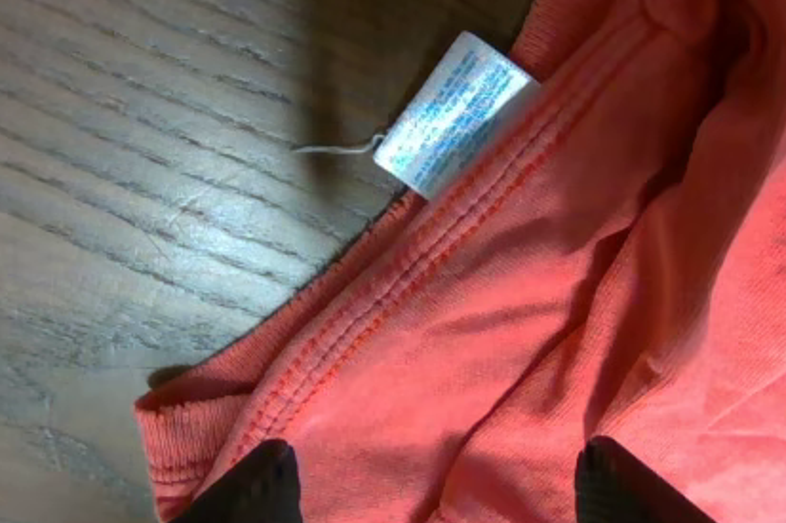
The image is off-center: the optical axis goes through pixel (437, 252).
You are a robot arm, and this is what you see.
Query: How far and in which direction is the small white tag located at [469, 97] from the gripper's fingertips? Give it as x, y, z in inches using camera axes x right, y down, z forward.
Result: 0.3, -2.5, 1.1
